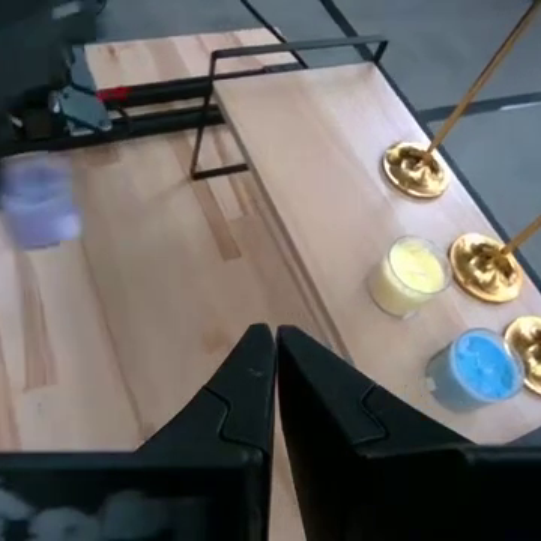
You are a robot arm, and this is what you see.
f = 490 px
Suppose the image is rotated 180 degrees. Which of the yellow candle at (409, 278) or the small blue candle at (475, 376) would end up nearer the bottom edge? the yellow candle
To get the yellow candle at (409, 278) more centred, should the arm rotate the camera a bit right? yes
Which side of the photo, top or bottom, should a crop start from so that the small blue candle at (475, 376) disappears before the yellow candle at (409, 278)? bottom
